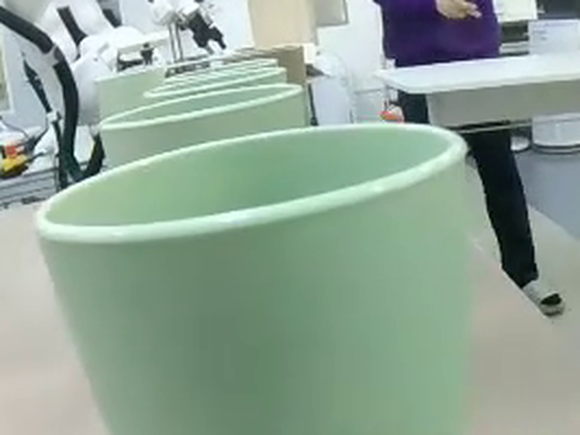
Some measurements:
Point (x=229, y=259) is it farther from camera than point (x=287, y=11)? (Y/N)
N

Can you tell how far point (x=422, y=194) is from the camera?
Close to 12.5 centimetres.

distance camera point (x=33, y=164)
It's roughly 244.9 centimetres from the lens.

